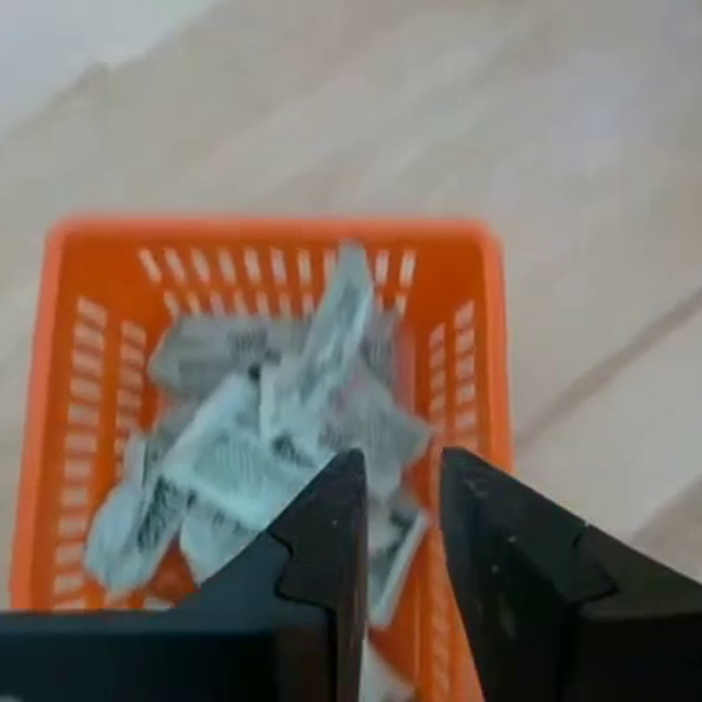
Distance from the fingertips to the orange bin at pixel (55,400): four inches.
